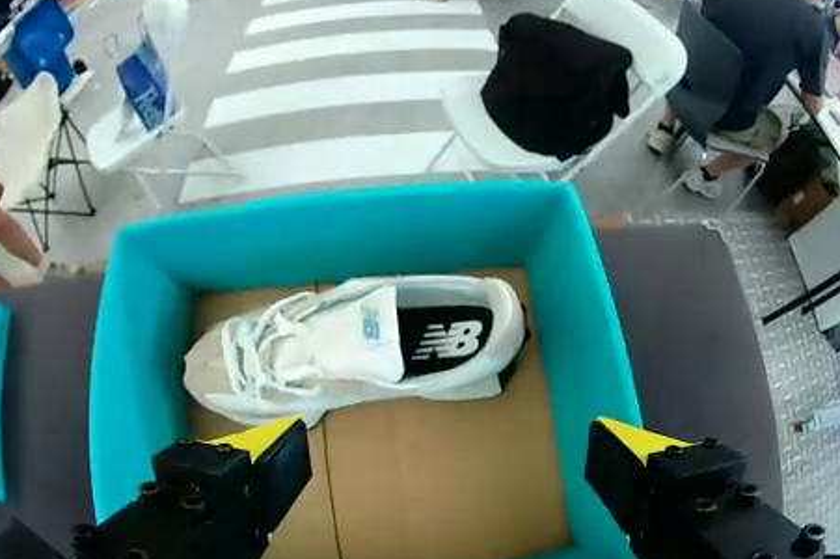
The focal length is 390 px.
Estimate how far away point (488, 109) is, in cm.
97.8
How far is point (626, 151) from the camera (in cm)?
159.7
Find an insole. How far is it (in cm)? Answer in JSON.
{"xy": [438, 336], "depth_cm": 31.8}
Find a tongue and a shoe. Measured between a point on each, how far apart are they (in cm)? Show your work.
Tongue: pixel (352, 343), depth ≈ 24.5 cm
Shoe: pixel (306, 354), depth ≈ 25.4 cm
Difference in the image plane ≈ 3.8 cm
Depth difference = 25.4 − 24.5 = 0.9 cm
Total distance = √(difference in the image plane² + depth difference²) = √(3.8² + 0.9²) = 3.9 cm
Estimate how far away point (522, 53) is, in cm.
86.5
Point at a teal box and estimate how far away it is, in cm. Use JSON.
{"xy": [302, 241], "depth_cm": 29.9}
